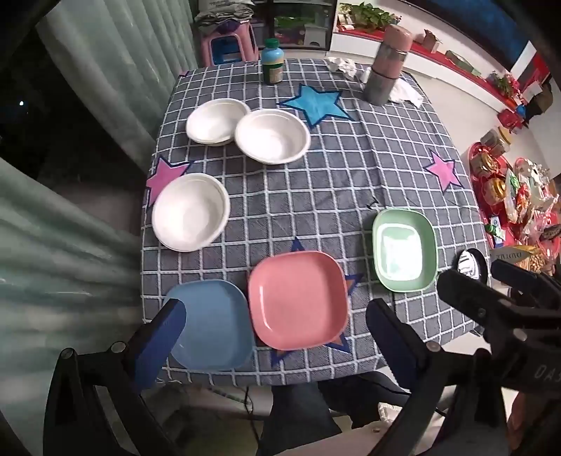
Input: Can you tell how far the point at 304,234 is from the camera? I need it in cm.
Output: Approximately 34.0 cm
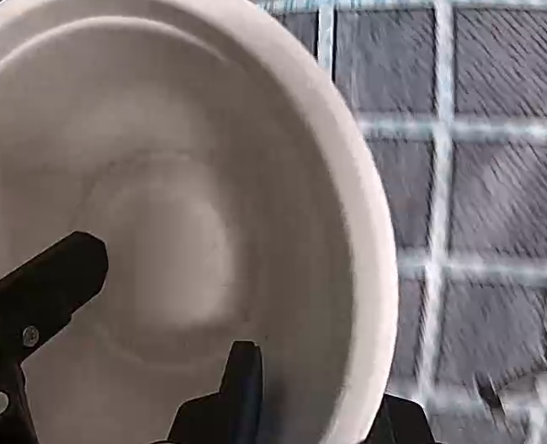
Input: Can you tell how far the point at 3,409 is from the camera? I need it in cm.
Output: Approximately 7.4 cm
